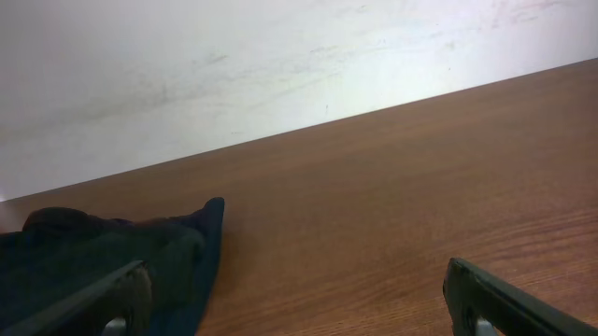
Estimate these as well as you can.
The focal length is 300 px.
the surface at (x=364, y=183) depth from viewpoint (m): 0.42
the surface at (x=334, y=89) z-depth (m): 0.61
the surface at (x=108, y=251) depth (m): 0.27
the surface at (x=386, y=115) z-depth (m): 0.61
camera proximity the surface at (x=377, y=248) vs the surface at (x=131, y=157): surface at (x=377, y=248)
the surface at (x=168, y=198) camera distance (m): 0.49
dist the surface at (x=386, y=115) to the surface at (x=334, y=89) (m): 0.12
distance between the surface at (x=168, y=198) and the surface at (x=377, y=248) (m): 0.34
